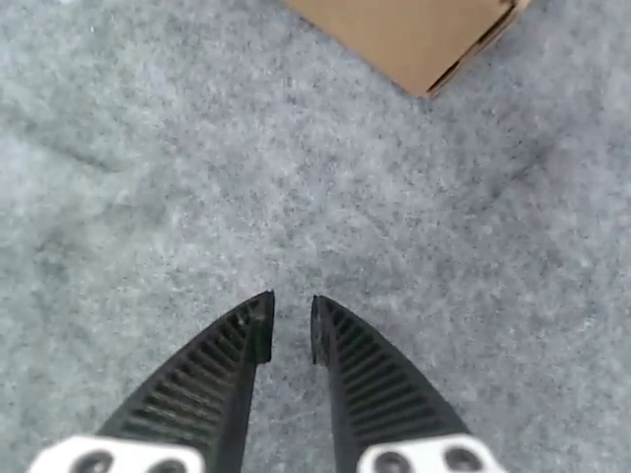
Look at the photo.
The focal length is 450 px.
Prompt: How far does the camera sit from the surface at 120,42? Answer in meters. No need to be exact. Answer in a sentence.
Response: The distance between the lens and the surface at 120,42 is 0.14 meters.

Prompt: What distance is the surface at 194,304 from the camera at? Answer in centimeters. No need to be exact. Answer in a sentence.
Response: From where the picture was taken, the surface at 194,304 is about 14 centimeters away.

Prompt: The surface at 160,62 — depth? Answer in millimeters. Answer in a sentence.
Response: Along the camera's viewing axis, the surface at 160,62 is 143 millimeters out.

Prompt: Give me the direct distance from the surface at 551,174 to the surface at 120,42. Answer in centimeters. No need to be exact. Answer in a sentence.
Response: The 3D distance between the surface at 551,174 and the surface at 120,42 comes to 15 centimeters.

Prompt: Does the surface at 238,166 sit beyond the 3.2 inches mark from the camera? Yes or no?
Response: Yes

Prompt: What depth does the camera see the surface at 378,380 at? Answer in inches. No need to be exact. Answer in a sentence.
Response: The distance from the camera to the surface at 378,380 is 4 inches.

